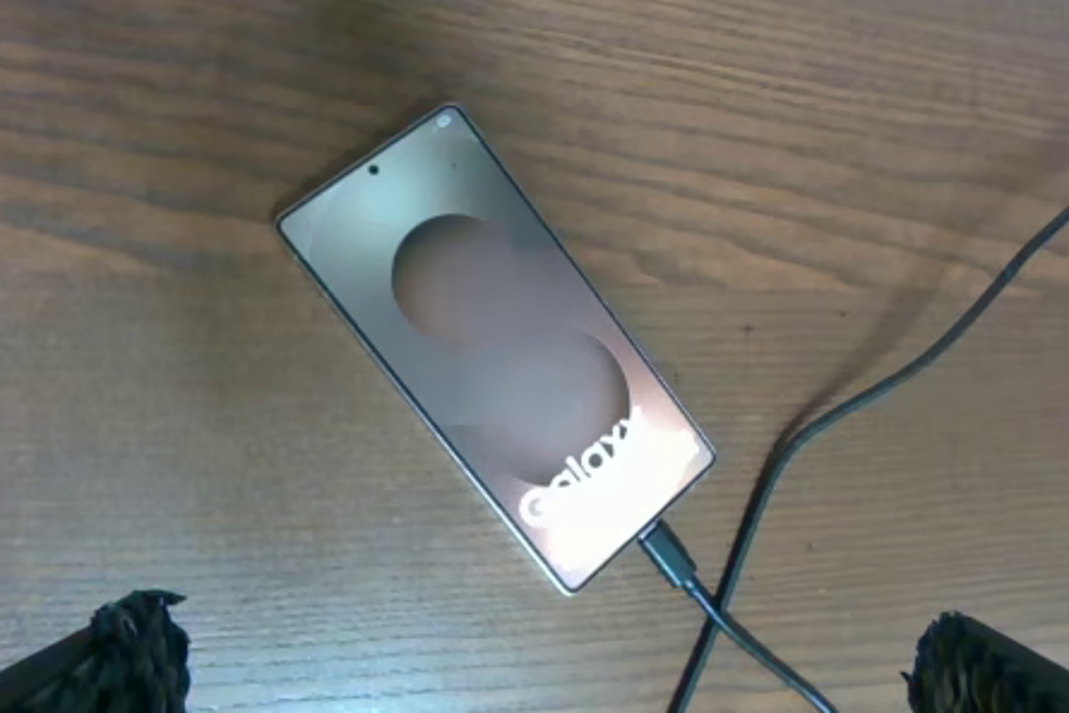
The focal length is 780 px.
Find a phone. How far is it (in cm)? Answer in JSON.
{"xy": [423, 241], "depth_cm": 26.5}
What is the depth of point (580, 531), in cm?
27.6
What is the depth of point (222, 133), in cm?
25.4
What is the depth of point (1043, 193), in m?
0.373
